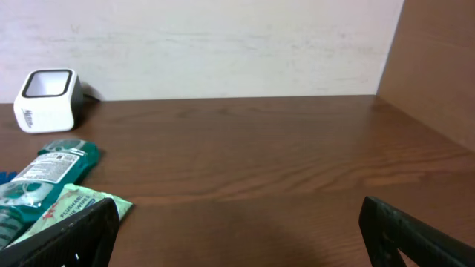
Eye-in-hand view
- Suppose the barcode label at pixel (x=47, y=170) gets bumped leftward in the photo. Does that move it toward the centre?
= no
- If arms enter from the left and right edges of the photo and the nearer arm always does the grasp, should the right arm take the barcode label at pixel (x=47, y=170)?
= no
